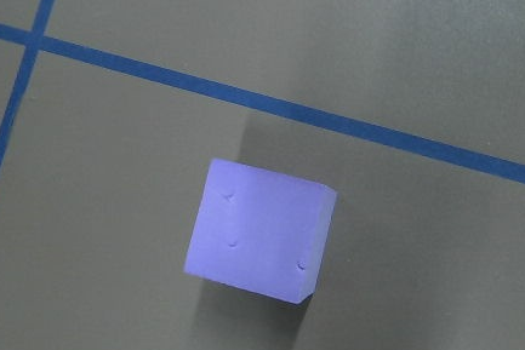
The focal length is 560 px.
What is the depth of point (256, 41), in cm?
35.0
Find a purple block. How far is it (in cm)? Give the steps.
Position in the image: (262, 219)
Edge pixels: (246, 289), (275, 172)
Apparent size = √((275 − 246)² + (289 − 172)²) = 121 px
True size ≈ 6.0 cm
Depth = focal length × true size / apparent size = 560 × 6.0 / 121 = 27.8 cm
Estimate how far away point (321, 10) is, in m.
0.344
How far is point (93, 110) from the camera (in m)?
0.364
